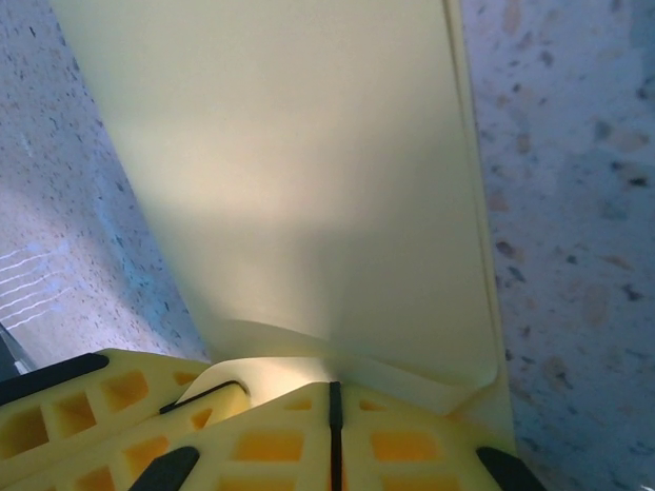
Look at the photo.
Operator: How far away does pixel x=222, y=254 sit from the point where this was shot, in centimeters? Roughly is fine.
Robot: 10
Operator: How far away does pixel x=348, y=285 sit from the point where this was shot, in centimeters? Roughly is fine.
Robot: 8
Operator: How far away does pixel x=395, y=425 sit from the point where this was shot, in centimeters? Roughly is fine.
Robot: 7
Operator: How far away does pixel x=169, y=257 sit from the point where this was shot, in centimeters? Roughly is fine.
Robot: 12
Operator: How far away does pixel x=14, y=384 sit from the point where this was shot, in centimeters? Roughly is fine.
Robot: 10
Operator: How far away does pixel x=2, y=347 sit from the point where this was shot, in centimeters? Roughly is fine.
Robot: 64
